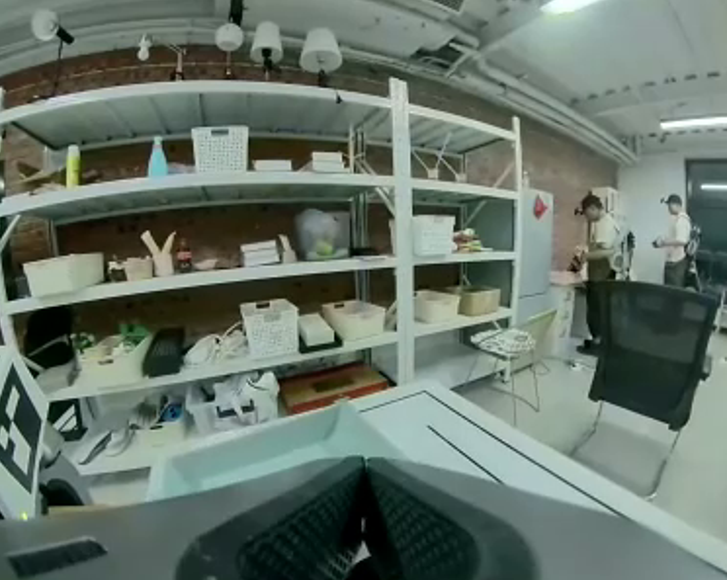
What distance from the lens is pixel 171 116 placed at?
4.246 feet

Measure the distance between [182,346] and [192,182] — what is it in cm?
76.8

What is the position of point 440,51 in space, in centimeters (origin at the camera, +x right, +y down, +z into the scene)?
(62.0, -195.3, 203.7)

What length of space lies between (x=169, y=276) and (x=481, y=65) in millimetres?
2636

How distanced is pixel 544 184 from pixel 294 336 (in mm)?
3283

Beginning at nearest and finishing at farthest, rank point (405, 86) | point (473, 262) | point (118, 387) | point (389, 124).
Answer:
point (118, 387) → point (405, 86) → point (389, 124) → point (473, 262)

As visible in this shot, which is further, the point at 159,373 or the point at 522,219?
the point at 522,219

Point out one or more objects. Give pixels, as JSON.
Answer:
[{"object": "black office chair", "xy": [651, 352]}]

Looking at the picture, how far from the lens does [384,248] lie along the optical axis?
2253 mm

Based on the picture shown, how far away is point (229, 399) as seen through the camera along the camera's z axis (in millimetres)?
1236

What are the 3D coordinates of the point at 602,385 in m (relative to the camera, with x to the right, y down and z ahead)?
(1.151, 0.437, 1.137)

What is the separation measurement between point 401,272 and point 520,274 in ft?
3.722

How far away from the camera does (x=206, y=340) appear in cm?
143.2

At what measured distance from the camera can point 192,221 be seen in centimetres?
170.8

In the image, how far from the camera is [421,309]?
72.36 inches

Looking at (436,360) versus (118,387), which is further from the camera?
(436,360)

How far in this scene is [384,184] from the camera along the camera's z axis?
1.500 metres

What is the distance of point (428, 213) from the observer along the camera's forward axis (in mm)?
2368
